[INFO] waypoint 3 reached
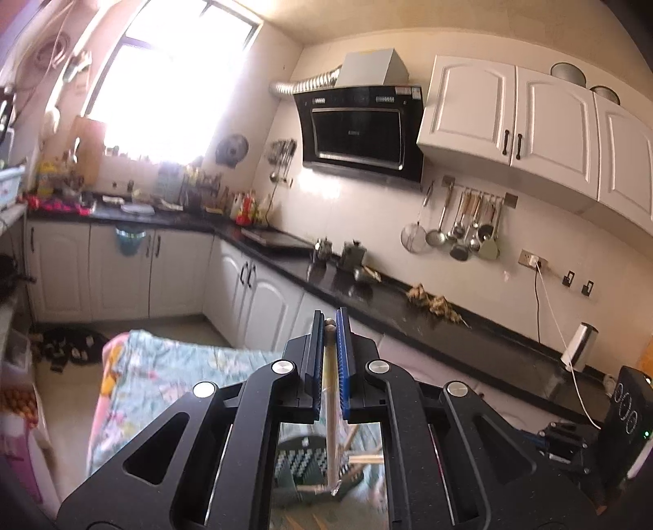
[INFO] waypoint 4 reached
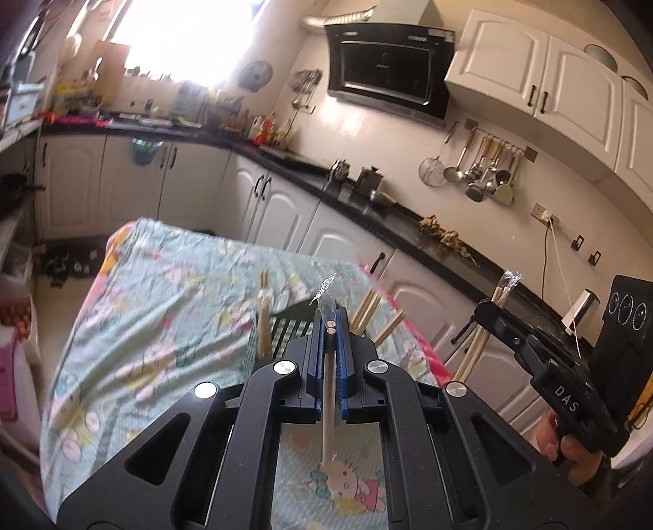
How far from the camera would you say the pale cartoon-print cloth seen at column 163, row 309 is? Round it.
37 cm.

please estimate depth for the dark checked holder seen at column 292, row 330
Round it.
35 cm.

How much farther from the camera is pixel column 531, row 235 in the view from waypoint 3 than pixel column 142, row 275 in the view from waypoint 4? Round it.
53 cm.

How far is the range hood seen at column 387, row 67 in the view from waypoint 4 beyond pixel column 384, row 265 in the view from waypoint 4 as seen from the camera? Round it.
21 cm.

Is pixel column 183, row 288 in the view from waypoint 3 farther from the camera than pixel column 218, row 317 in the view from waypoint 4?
Yes.

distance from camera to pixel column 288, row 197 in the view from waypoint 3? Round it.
190 cm.

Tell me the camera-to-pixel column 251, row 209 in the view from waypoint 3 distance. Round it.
184 cm.

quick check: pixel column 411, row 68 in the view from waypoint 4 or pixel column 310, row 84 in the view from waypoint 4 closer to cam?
Pixel column 411, row 68 in the view from waypoint 4.

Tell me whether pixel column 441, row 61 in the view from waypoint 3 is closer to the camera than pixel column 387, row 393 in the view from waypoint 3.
No.

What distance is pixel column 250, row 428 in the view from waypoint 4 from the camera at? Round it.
5 cm.

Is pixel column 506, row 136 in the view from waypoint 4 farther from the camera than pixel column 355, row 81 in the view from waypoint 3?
No.

